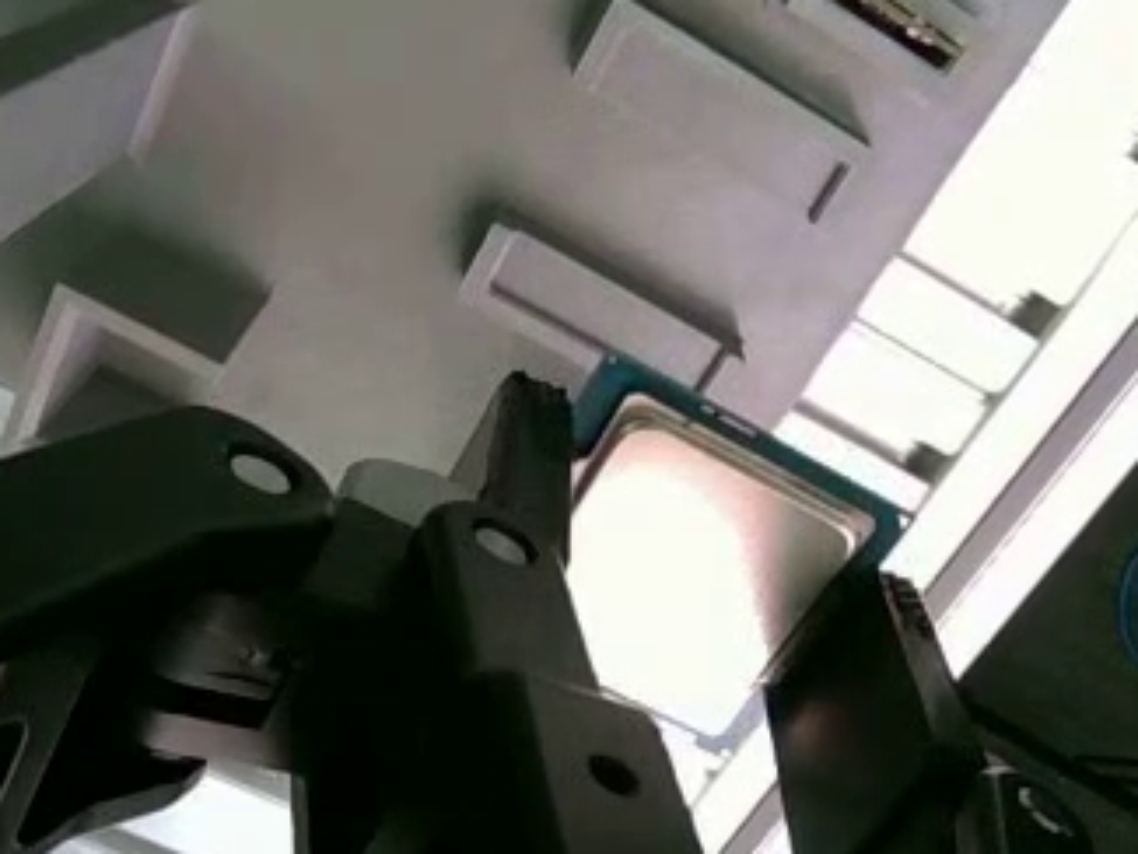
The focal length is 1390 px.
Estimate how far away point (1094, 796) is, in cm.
137.2
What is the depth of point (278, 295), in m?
0.29
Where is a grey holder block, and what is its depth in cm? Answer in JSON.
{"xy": [642, 64], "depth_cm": 25.6}
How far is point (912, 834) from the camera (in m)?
0.13
